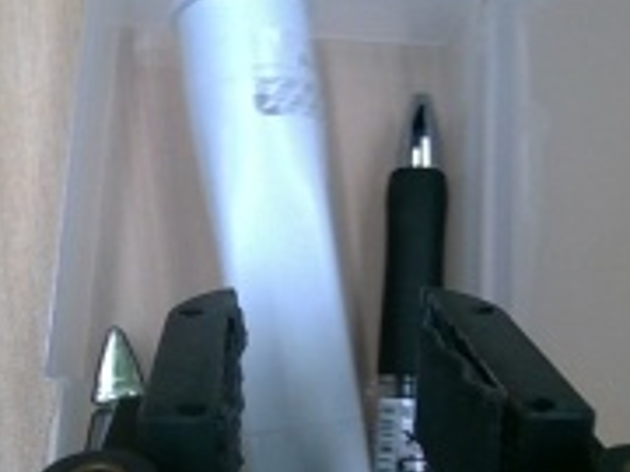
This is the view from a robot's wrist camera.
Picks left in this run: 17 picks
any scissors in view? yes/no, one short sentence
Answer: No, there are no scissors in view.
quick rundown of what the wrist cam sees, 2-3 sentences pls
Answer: A translucent plastic box holds a long white tube-like object and a pen with a black grip. Another pointed item with a shiny metallic tip is partly visible at the lower left. Two dark gripper fingers reach in from the bottom of the view.
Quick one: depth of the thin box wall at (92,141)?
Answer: 5.8 inches.
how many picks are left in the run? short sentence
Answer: There are 17 picks left in this run.
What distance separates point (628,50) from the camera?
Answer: 6.4 inches.
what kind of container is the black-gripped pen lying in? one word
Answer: Box
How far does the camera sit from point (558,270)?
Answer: 5.9 inches.
